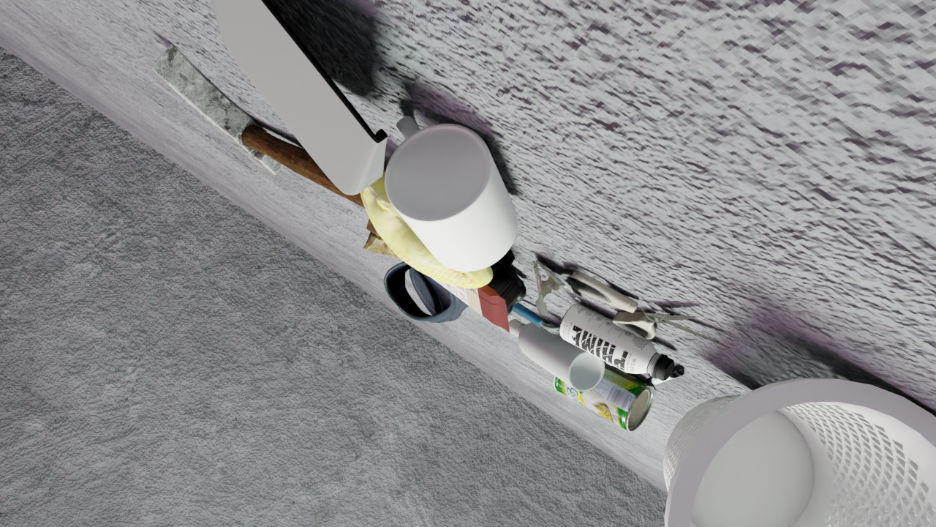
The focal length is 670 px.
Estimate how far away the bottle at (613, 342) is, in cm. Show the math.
Edge pixels: (563, 315), (677, 376)
Actual span ≈ 12.9 cm
Span in pixels = √((677 − 563)² + (376 − 315)²) = 129 px
Depth = focal length × actual span / span in pixels = 670 × 12.9 / 129 = 67.0 cm
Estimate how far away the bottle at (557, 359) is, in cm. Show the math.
Edge pixels: (509, 326), (602, 377)
Actual span ≈ 14.2 cm
Span in pixels = √((602 − 509)² + (377 − 326)²) = 106 px
Depth = focal length × actual span / span in pixels = 670 × 14.2 / 106 = 89.8 cm
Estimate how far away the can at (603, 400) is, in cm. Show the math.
Edge pixels: (554, 378), (643, 421)
Actual span ≈ 13.2 cm
Span in pixels = √((643 − 554)² + (421 − 378)²) = 99 px
Depth = focal length × actual span / span in pixels = 670 × 13.2 / 99 = 89.3 cm
